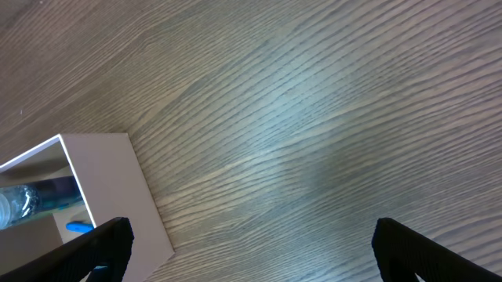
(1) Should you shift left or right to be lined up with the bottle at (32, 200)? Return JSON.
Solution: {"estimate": "left"}
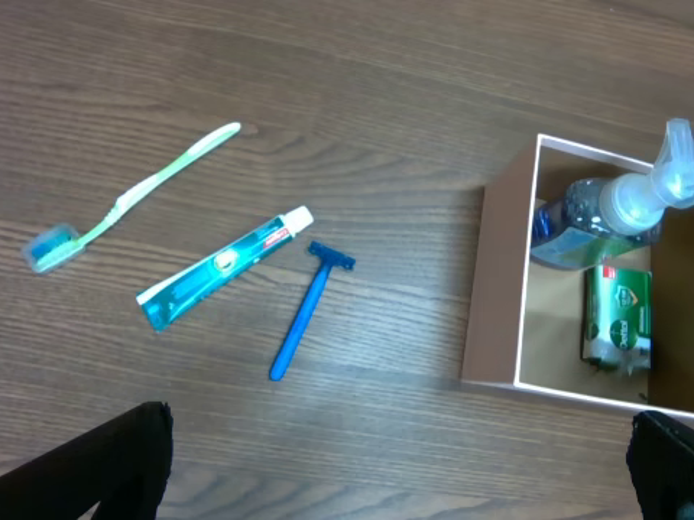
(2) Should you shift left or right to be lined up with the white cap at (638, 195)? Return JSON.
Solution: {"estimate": "right"}
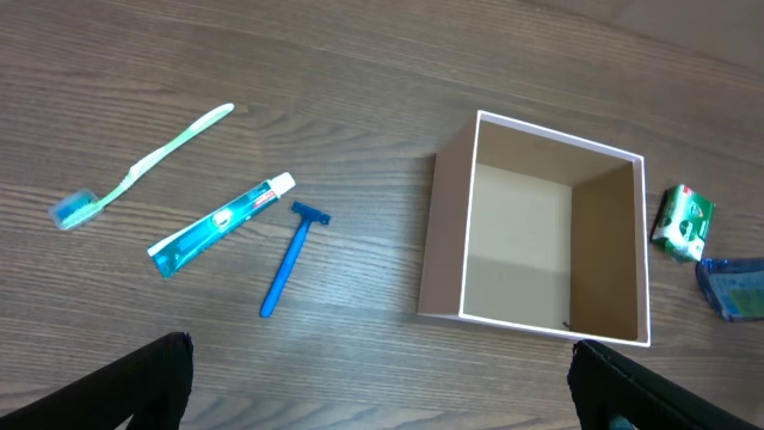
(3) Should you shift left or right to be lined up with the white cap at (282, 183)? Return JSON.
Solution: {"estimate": "left"}
